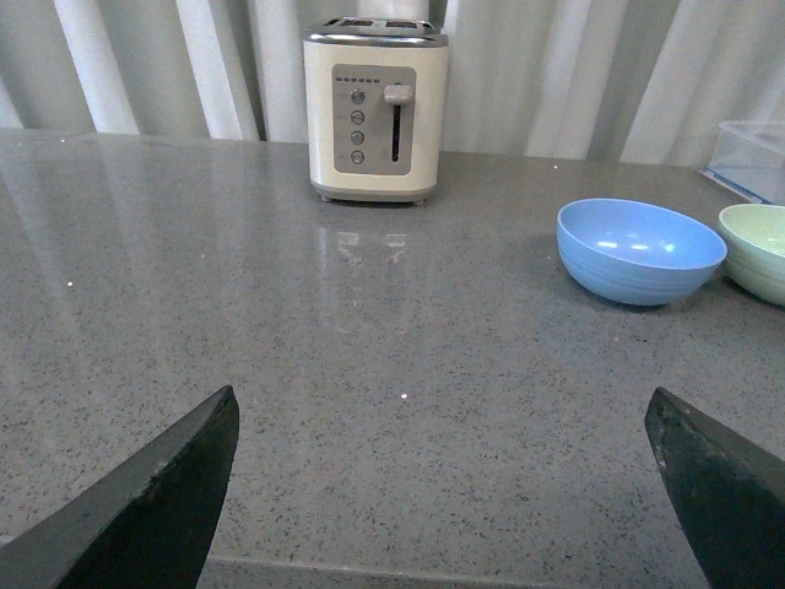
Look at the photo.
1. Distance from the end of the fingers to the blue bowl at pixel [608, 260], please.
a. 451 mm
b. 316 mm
b
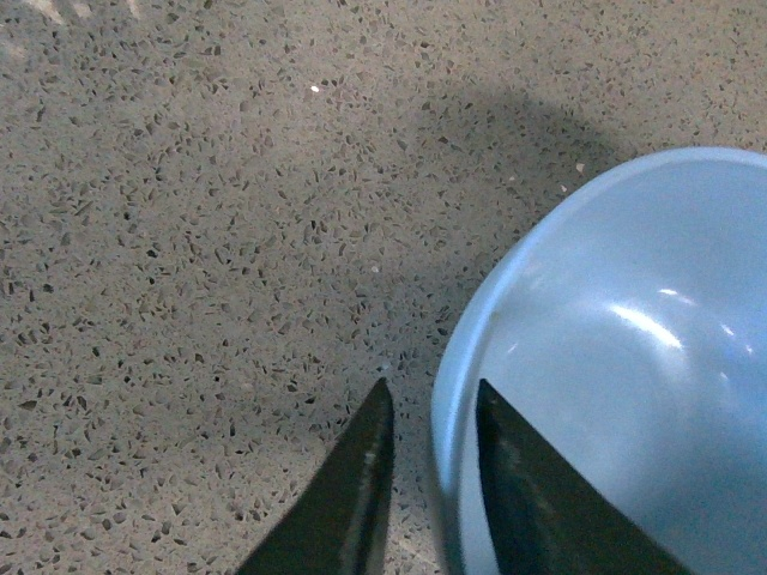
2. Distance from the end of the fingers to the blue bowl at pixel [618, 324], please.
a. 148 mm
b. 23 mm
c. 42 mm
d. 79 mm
d
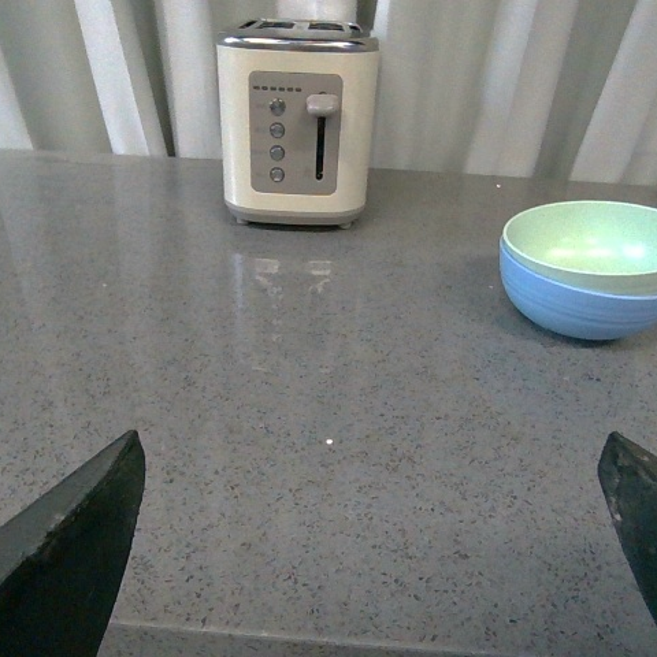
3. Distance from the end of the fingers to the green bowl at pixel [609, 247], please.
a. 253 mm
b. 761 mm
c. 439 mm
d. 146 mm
c
